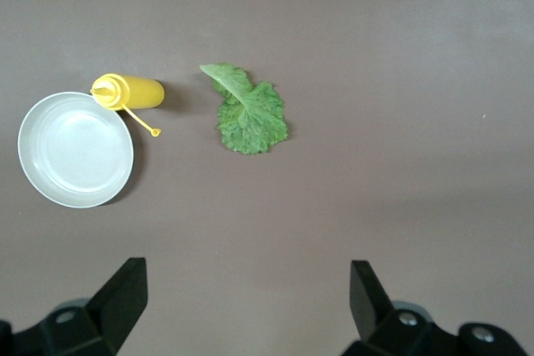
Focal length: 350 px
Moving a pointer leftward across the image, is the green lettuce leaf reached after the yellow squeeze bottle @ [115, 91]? no
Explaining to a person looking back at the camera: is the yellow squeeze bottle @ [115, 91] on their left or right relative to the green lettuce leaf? right
